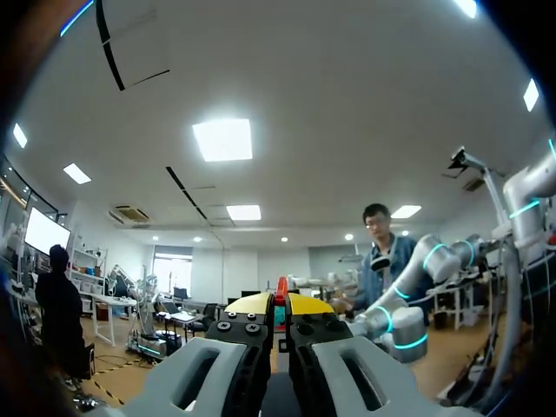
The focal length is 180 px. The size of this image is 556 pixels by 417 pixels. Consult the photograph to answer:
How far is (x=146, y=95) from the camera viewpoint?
3.433 feet

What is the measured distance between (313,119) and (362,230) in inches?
144.75

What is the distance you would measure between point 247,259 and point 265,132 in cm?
395.1

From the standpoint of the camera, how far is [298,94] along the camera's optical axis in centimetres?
134.1

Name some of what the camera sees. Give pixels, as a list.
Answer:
- red tape (281, 288)

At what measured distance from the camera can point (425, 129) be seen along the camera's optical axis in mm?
1518

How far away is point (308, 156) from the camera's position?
6.999 feet

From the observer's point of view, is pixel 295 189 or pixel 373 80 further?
pixel 295 189

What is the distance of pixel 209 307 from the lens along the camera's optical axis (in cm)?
274.4

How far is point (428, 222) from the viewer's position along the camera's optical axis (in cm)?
496.3

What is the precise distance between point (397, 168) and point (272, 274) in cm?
396.8

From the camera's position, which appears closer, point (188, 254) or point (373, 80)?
point (373, 80)

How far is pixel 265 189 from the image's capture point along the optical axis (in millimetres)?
2769

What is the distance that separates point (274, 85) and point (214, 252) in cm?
477.8

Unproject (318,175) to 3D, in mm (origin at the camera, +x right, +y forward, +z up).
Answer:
(504, 2487, 554)

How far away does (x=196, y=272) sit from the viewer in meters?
4.799

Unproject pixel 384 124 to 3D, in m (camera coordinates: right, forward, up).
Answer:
(1.105, 1.592, 0.976)

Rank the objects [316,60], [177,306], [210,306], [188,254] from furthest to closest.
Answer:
[188,254], [177,306], [210,306], [316,60]
